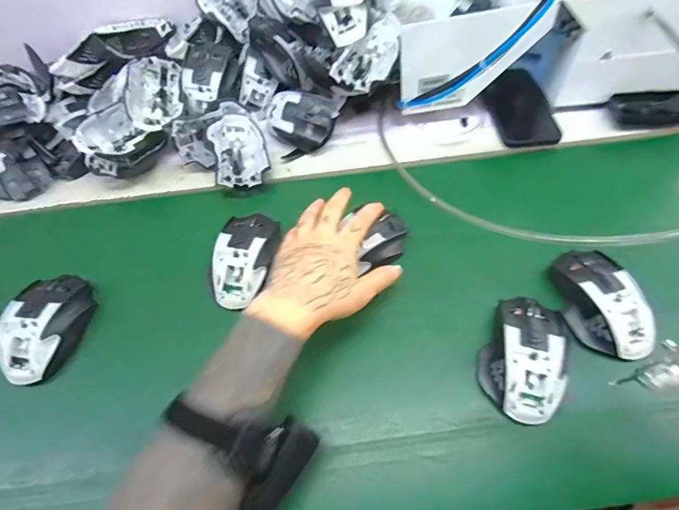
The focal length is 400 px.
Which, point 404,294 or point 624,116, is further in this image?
point 624,116

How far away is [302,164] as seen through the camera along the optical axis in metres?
0.55

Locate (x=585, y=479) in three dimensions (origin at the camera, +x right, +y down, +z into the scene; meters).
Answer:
(0.220, 0.201, 0.358)

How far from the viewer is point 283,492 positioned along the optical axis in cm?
30.6

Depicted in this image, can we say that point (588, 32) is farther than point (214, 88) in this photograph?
No

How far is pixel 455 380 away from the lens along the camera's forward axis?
0.41 metres

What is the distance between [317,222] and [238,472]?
22.0 cm

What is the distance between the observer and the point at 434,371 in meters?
0.41

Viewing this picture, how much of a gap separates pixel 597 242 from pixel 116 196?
0.56m

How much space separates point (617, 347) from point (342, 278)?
271 mm

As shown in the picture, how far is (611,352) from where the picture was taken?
1.244ft

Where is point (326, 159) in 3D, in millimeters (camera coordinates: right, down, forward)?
(-18, -133, 552)

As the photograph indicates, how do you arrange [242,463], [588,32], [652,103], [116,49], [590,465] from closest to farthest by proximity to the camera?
[242,463]
[590,465]
[588,32]
[652,103]
[116,49]

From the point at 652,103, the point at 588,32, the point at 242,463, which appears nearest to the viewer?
the point at 242,463

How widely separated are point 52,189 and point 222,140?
0.24 metres

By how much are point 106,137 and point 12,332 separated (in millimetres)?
256

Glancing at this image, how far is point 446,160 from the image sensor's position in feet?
1.78

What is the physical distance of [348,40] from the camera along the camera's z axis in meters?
0.48

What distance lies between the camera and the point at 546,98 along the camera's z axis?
22.20 inches

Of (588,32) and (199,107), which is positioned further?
(199,107)

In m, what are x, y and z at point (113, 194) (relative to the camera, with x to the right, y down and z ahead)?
(-0.303, -0.082, 0.536)

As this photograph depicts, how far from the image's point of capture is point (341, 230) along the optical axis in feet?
1.23

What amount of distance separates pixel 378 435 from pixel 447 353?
116 mm
